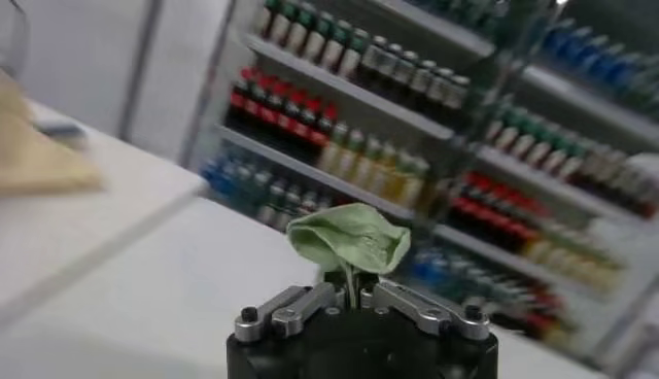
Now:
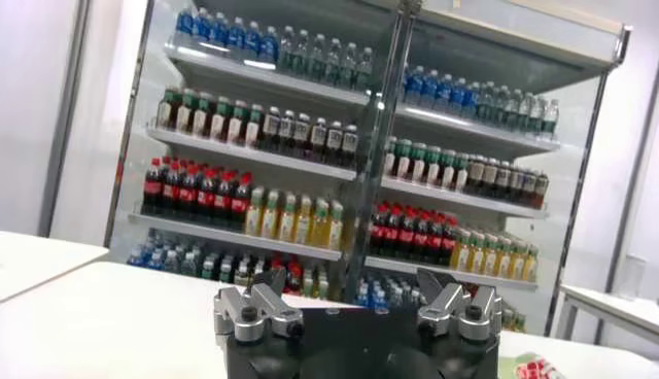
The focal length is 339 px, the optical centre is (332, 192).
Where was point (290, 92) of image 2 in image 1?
[403, 21]
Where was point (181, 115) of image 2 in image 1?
[278, 25]
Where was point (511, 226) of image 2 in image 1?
[604, 229]
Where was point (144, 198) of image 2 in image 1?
[228, 109]
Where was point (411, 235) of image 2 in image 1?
[491, 214]
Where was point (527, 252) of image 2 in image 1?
[611, 265]
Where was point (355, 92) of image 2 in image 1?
[479, 37]
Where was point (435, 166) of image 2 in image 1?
[544, 145]
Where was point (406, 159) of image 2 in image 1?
[514, 130]
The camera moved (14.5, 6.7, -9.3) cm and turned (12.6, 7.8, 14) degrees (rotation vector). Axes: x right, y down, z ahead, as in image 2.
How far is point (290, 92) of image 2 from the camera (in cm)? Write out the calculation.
Same point in image 1: (403, 21)
Lens distortion: small
Corrected for the turn = (403, 21) rotated by (-12.6, -7.8, -14) degrees = (322, 102)
Parallax in x = 322 - 290 = 32 px
Pixels from centre = 322 - 332 = -10 px
Depth = (focal length · move right - pixels from centre · move ahead) / parallax = (339 · 14.5 - (-10) · (-9.3)) / 32 = (4915.5 - 93) / 32 = 4822.5 / 32 = 150.7 cm
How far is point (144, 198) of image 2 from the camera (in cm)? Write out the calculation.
Same point in image 1: (228, 109)
Lens distortion: small
Corrected for the turn = (228, 109) rotated by (-12.6, -7.8, -14) degrees = (169, 216)
Parallax in x = 169 - 144 = 25 px
Pixels from centre = 169 - 332 = -163 px
Depth = (focal length · move right - pixels from centre · move ahead) / parallax = (339 · 14.5 - (-163) · (-9.3)) / 25 = (4915.5 - 1515.9) / 25 = 3399.6 / 25 = 136.0 cm
